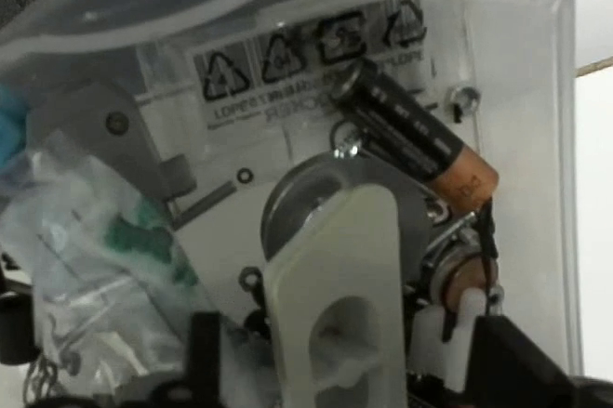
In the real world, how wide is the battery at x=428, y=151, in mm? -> 14 mm.
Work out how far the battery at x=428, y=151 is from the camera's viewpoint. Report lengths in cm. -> 16.9 cm.
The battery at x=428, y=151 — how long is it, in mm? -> 50 mm.
